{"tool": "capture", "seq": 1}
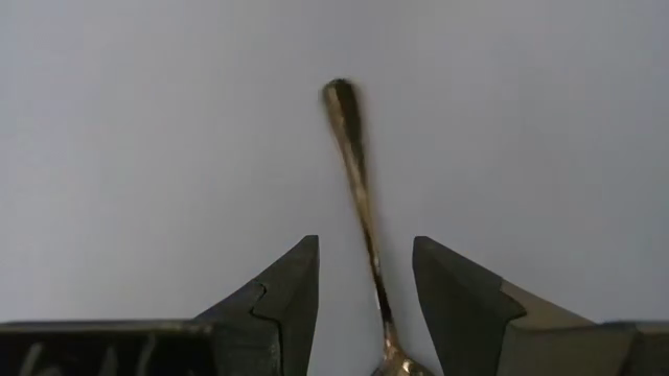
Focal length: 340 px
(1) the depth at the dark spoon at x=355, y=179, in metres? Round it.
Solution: The dark spoon at x=355, y=179 appears at a camera distance of 0.14 metres.
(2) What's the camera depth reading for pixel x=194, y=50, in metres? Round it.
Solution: In this image, the depth of pixel x=194, y=50 is roughly 0.15 metres.
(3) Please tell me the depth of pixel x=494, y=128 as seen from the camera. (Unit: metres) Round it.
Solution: Seen from the camera, pixel x=494, y=128 lies at a depth of 0.14 metres.
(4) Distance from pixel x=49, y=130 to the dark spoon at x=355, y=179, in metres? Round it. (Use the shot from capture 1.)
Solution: The direct distance between the dark spoon at x=355, y=179 and pixel x=49, y=130 works out to 0.14 metres.
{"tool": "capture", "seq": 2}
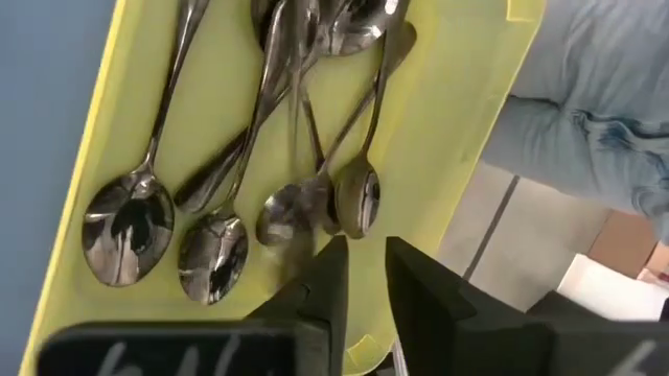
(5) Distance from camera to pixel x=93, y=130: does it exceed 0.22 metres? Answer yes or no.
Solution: No.
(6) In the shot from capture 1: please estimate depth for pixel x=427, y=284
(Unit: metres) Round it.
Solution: The distance between the lens and pixel x=427, y=284 is 0.09 metres.
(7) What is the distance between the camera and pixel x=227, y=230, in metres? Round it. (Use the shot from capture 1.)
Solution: The camera is separated from pixel x=227, y=230 by 0.14 metres.
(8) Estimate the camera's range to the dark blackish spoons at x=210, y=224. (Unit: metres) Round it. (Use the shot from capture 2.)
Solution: The distance between the lens and the dark blackish spoons at x=210, y=224 is 0.19 metres.
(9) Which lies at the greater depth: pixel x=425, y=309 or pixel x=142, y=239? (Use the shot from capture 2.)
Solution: Ranking pixel x=425, y=309 and pixel x=142, y=239 by depth, the farther comes out as pixel x=142, y=239.
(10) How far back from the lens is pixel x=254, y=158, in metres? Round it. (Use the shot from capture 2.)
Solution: The range from the camera to pixel x=254, y=158 is 0.20 metres.
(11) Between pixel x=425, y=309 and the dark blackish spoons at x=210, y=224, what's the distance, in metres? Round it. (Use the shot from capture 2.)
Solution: A string stretched from pixel x=425, y=309 to the dark blackish spoons at x=210, y=224 would measure 0.15 metres.
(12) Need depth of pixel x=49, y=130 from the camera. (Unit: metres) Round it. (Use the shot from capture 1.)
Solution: As far as I can tell, pixel x=49, y=130 is 0.15 metres from the camera.
